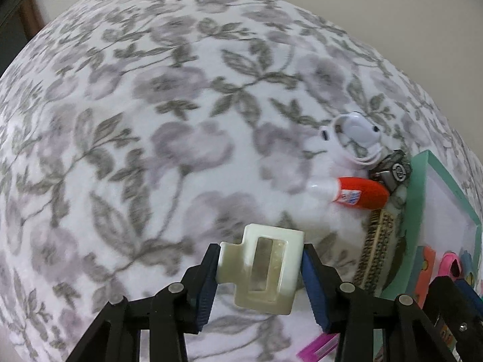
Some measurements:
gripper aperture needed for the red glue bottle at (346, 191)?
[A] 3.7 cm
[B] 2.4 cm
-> B
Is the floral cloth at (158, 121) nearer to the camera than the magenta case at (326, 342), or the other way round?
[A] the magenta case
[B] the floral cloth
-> A
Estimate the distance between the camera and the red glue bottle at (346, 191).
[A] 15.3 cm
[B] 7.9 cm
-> A
